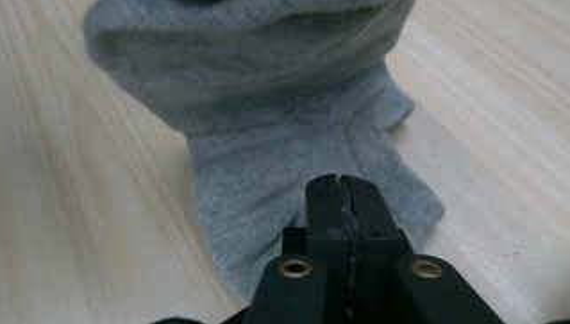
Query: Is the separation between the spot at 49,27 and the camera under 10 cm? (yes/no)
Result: no
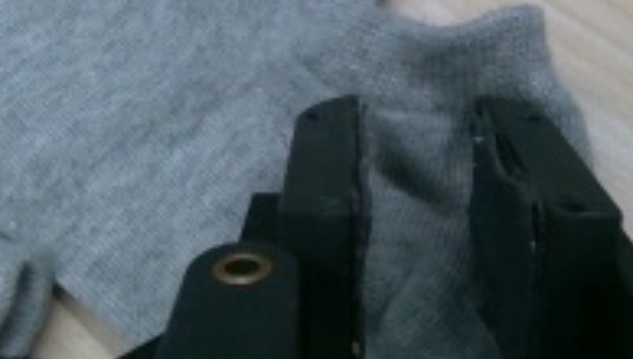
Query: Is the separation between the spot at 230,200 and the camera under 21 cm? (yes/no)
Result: yes
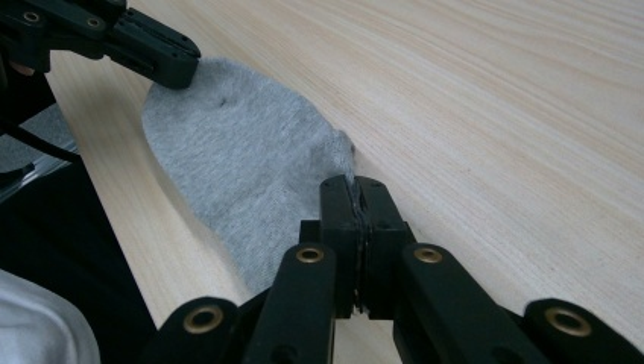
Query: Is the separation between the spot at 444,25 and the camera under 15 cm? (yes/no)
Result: no
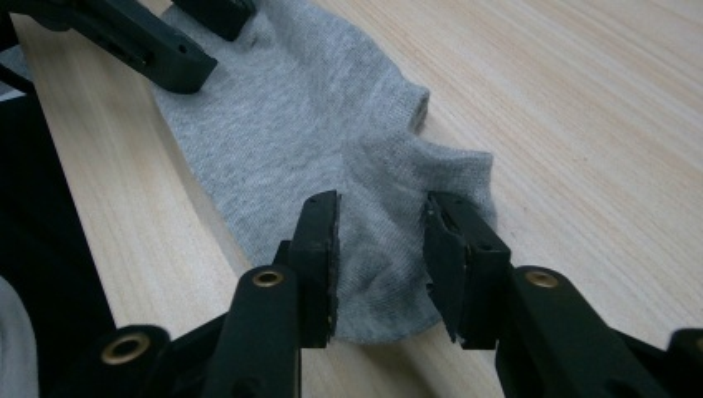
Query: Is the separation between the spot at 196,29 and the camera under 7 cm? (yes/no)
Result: no
